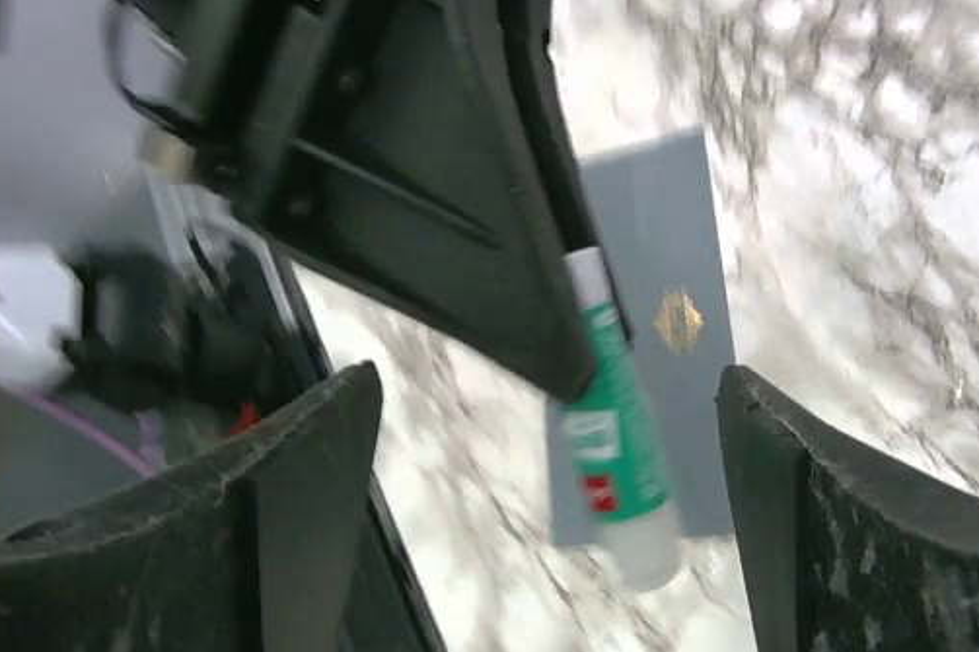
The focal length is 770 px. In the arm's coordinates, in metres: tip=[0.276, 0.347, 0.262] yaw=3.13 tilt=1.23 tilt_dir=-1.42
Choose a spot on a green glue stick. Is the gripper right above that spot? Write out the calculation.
Green glue stick: pixel (608, 433)
Going straight down, the gripper lands at: (578, 395)
Error right in the picture ≈ 0.002 m
Error up in the picture ≈ -0.007 m
Picture right, in the arm's axes = (cos(yaw), sin(yaw)) = (cos(3.13), sin(3.13)) = (-1.000, 0.012)
Picture up, in the arm's axes = (-sin(yaw), cos(yaw)) = (-0.012, -1.000)
Move = error right * picture right + error up * picture up = 0.002 * (-1.000, 0.012) + (-0.007) * (-0.012, -1.000) = (-0.002, 0.007) m
New position = tip + move = (0.276, 0.347) + (-0.002, 0.007) = (0.274, 0.354) m
Distance to move = sqrt((-0.002)^2 + 0.007^2) = 0.007 m
Lined up (within 0.02 m)? 0.007 < 0.02, so yes
